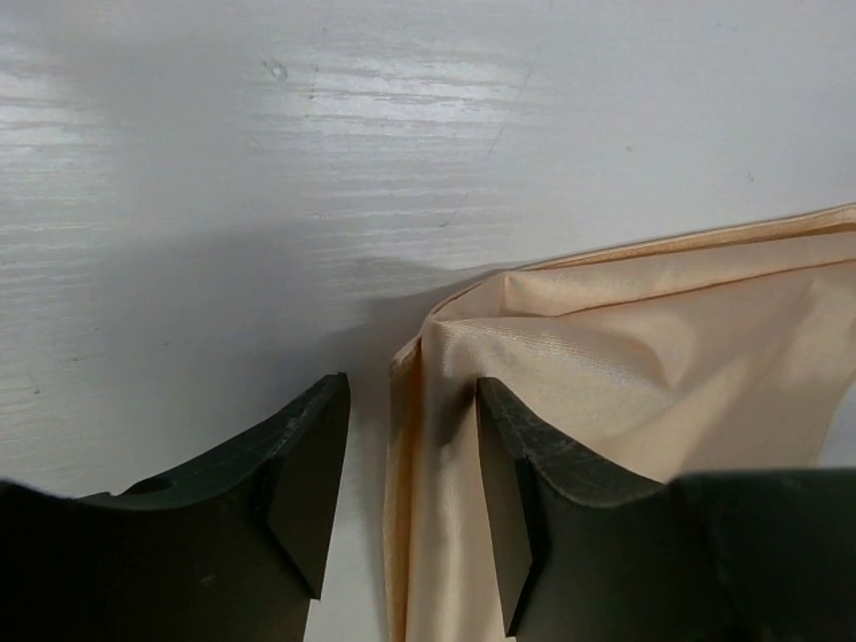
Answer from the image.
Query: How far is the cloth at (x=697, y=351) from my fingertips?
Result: Around 5.0 inches to the cloth at (x=697, y=351).
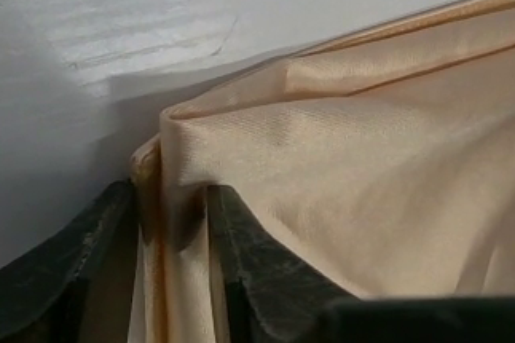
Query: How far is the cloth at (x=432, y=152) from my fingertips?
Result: Around 4.0 inches to the cloth at (x=432, y=152).
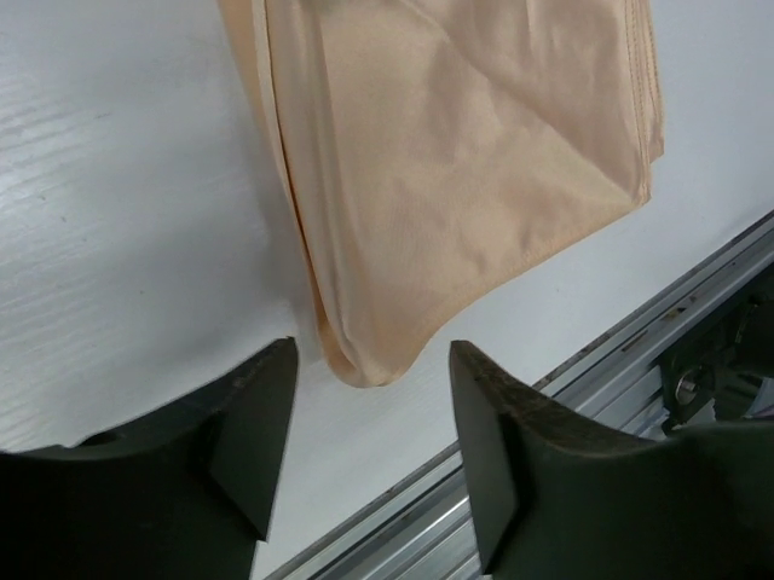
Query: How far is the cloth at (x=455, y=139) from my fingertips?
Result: Around 4.8 inches to the cloth at (x=455, y=139).
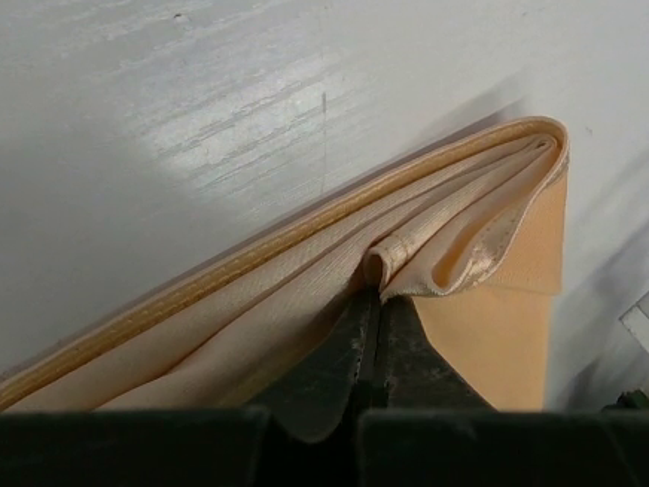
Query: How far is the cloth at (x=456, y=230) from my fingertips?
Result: Around 1.0 inches to the cloth at (x=456, y=230).
